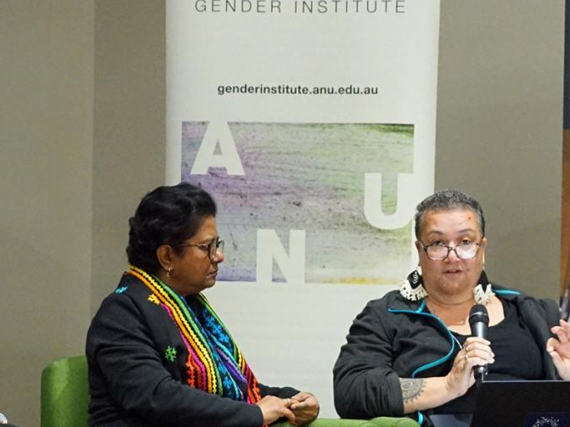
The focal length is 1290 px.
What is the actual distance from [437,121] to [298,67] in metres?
1.50

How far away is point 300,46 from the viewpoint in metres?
4.46

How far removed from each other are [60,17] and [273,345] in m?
2.19

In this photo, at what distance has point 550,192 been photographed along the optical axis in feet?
18.7

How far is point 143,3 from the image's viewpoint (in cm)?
595

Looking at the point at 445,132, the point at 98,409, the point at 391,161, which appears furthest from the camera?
the point at 445,132

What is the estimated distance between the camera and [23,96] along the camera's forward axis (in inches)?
226

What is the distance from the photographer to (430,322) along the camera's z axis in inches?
150

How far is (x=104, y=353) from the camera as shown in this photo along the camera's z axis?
354 centimetres

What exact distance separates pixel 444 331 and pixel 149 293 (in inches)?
33.9

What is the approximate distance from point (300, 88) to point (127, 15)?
1765mm

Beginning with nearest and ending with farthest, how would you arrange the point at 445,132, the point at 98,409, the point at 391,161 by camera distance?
1. the point at 98,409
2. the point at 391,161
3. the point at 445,132

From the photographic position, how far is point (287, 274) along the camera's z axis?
4434 millimetres

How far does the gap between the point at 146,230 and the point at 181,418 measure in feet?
1.83

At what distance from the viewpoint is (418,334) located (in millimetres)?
3805

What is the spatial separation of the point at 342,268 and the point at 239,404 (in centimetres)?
100

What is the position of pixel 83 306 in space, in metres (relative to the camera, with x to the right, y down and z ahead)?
(-0.91, 0.42, 5.96)

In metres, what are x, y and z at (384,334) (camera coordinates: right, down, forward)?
(0.29, 0.36, 3.82)

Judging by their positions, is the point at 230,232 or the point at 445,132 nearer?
the point at 230,232

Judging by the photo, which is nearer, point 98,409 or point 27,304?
point 98,409

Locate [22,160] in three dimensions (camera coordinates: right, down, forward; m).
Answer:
(-1.13, -0.23, 5.74)

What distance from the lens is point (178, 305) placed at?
3664 millimetres

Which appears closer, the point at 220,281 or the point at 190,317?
the point at 190,317
